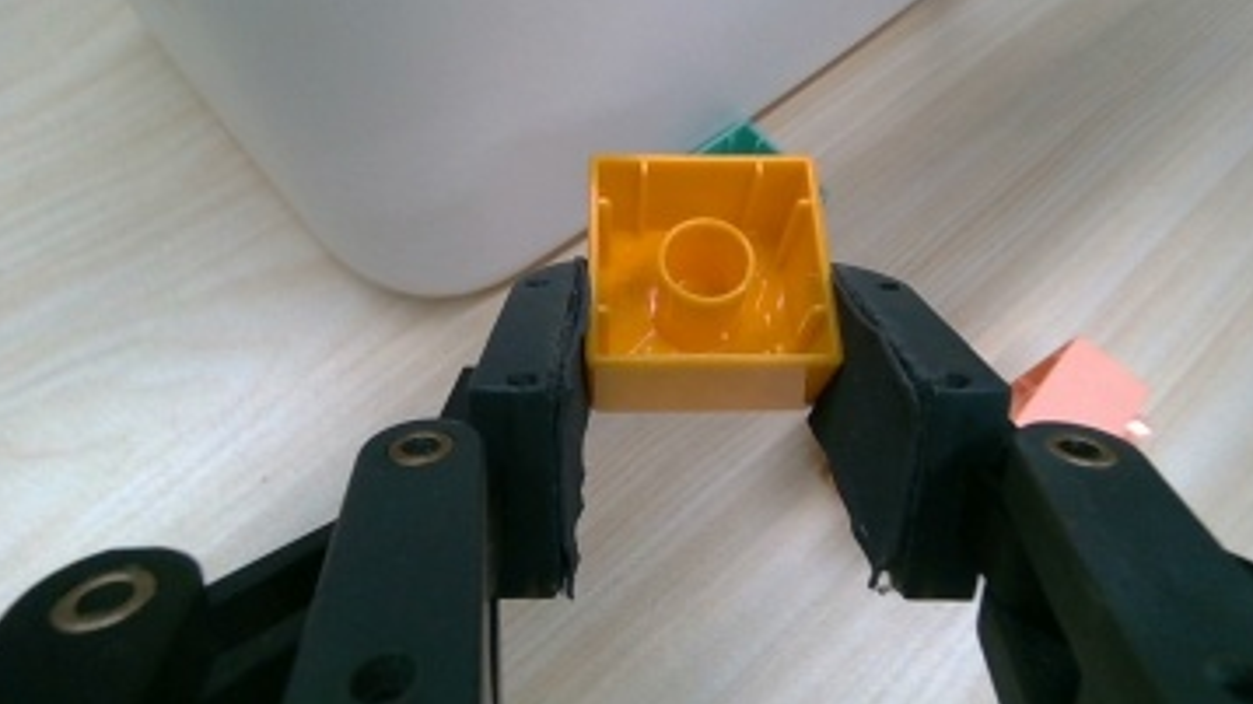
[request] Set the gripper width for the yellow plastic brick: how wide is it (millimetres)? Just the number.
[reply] 29
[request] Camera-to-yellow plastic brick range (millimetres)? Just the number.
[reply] 93
